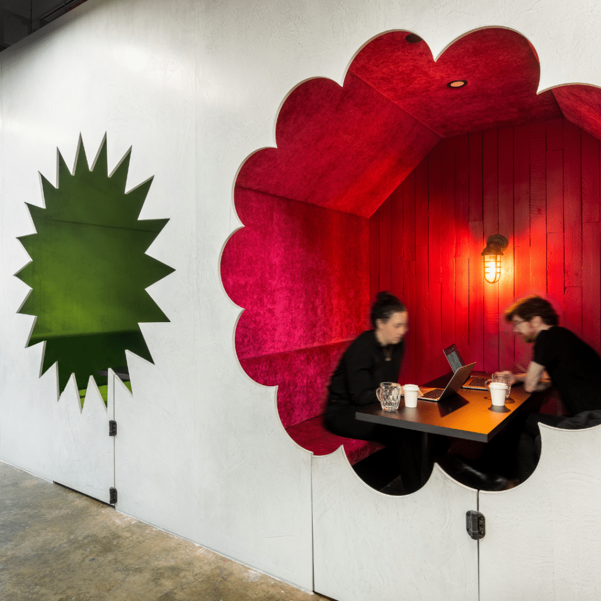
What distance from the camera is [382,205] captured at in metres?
4.51

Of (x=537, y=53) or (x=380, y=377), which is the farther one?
(x=380, y=377)

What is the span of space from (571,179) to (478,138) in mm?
828

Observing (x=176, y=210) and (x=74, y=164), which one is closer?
(x=176, y=210)

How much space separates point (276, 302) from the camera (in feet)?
11.6

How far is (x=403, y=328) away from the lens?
2.83 m

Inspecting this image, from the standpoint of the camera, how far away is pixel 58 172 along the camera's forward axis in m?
3.74

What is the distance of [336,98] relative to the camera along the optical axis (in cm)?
302

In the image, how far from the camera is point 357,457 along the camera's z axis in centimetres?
342

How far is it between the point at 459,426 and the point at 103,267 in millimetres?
2561

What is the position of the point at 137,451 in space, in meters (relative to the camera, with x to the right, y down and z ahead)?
(-1.07, 0.99, 3.15)

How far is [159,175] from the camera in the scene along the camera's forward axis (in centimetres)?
301

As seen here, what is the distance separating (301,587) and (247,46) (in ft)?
9.21

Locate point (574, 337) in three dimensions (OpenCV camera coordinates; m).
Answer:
(1.48, 0.20, 2.60)

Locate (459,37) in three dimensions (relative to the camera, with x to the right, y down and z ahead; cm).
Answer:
(63, -104, 191)

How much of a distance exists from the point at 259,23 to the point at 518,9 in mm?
1324

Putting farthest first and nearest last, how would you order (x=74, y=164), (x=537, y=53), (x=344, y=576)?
(x=74, y=164) → (x=344, y=576) → (x=537, y=53)

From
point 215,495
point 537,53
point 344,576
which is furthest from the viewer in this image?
point 215,495

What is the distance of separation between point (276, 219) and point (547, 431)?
236cm

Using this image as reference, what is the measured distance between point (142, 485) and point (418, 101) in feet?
10.7

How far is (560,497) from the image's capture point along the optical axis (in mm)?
1762

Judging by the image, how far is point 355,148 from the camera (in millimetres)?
3600
